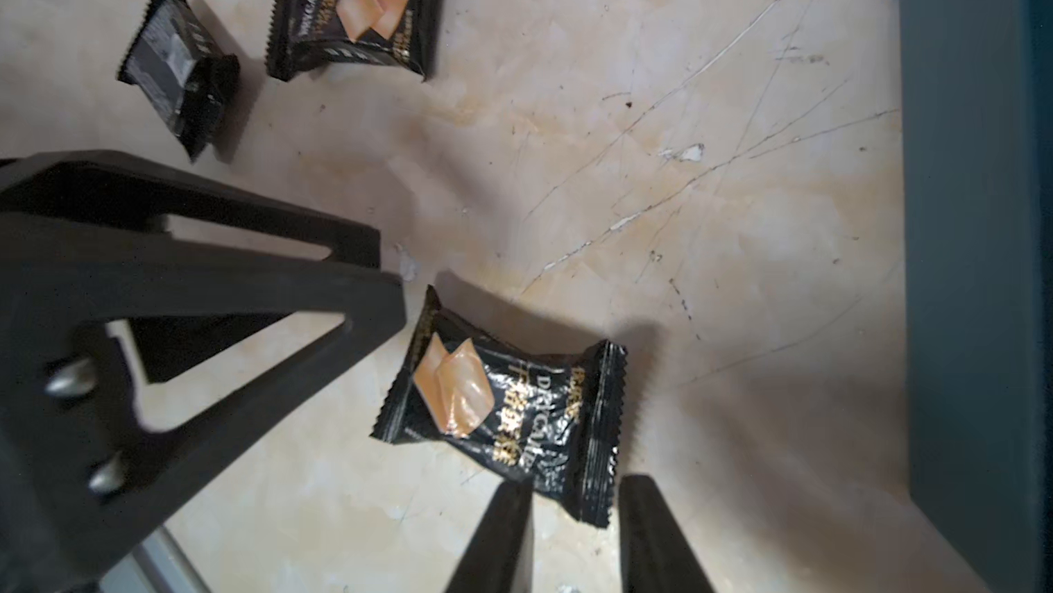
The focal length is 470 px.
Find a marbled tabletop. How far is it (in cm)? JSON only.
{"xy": [619, 129], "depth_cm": 16.9}
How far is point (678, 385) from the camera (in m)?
0.152
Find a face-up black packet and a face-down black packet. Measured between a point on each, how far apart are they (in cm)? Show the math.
Face-up black packet: pixel (358, 12), depth ≈ 19.0 cm
Face-down black packet: pixel (177, 60), depth ≈ 21.7 cm
Offset in the image plane ≈ 9.7 cm
Depth offset = 21.7 − 19.0 = 2.7 cm
Distance = √(offset in the image plane² + depth offset²) = √(9.7² + 2.7²) = 10.1 cm
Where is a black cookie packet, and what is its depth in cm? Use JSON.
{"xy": [512, 410], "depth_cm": 14.7}
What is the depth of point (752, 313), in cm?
14.8
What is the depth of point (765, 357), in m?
0.145
